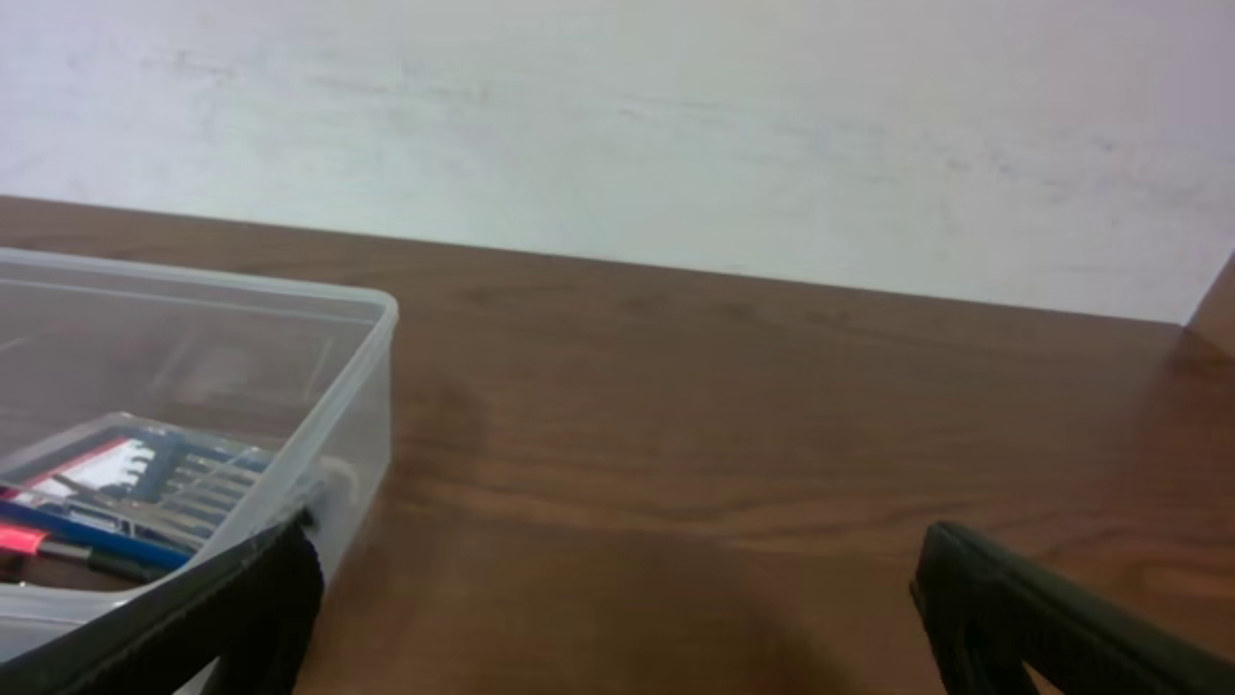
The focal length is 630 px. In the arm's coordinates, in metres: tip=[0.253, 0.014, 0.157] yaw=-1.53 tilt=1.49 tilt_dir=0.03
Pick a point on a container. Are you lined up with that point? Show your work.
Container: at (238, 358)
Going straight down, the gripper lands: below the image
Offset right in the image ≈ -0.196 m
Offset up in the image ≈ 0.221 m
Image right, in the arm's axes = (cos(yaw), sin(yaw)) = (cos(-1.53), sin(-1.53)) = (0.041, -0.999)
Image up, in the arm's axes = (-sin(yaw), cos(yaw)) = (0.999, 0.041)
Move = offset right × image right + offset up × image up = -0.196 × (0.041, -0.999) + 0.221 × (0.999, 0.041) = (0.213, 0.205) m
Target = tip + move = (0.253, 0.014) + (0.213, 0.205) = (0.466, 0.219) m
Length of the move = √(0.213² + 0.205²) = 0.296 m
Lined up (within 0.02 m)? 0.296 ≥ 0.02, so no
